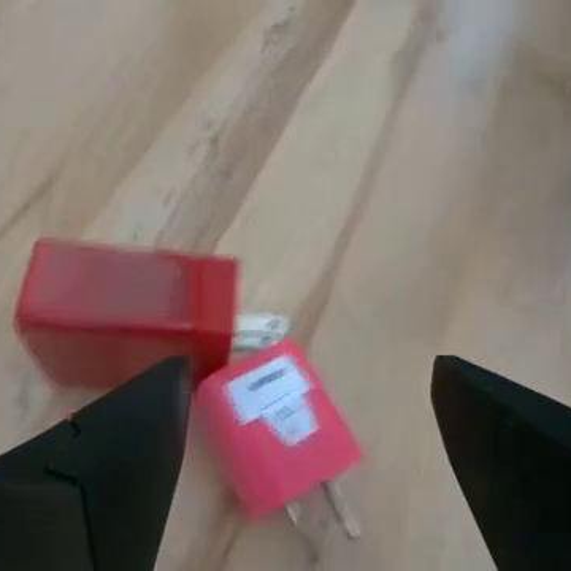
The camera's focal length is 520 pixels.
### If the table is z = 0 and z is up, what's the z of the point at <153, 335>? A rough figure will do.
It's 4cm up.

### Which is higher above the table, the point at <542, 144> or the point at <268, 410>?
The point at <268, 410> is higher.

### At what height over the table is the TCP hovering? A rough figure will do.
The tips are 6cm up.

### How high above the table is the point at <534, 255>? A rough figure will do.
It's 0cm up.

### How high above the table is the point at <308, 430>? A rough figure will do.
It's 4cm up.

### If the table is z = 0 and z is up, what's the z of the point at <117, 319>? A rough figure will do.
Its height is 5cm.

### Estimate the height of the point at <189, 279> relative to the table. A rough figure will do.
Its height is 5cm.

